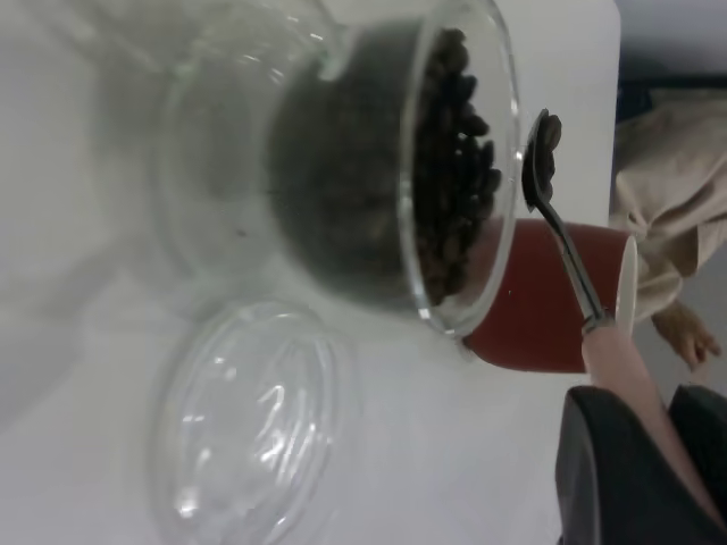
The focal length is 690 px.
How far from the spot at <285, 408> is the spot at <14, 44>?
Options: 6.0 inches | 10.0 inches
6.0 inches
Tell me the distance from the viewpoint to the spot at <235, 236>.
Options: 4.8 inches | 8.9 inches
8.9 inches
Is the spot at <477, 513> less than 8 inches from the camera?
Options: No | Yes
No
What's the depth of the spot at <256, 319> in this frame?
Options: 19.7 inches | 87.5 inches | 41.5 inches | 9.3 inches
9.3 inches
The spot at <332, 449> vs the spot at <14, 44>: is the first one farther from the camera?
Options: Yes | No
Yes
